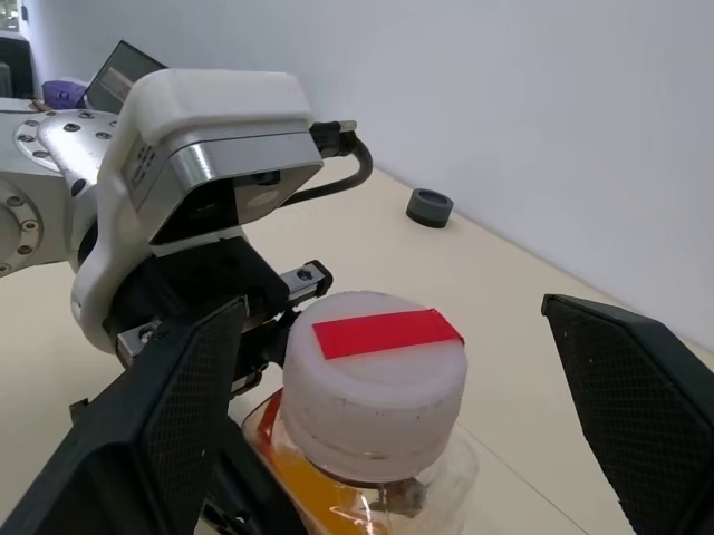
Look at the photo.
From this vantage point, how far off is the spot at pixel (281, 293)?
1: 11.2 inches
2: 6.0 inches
2

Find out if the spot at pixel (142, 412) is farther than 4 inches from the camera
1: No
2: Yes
1

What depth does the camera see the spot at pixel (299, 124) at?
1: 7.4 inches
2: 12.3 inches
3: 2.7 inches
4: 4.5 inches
4

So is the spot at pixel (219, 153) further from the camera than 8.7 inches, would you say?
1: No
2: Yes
1

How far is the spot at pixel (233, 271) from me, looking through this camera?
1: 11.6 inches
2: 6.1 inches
2

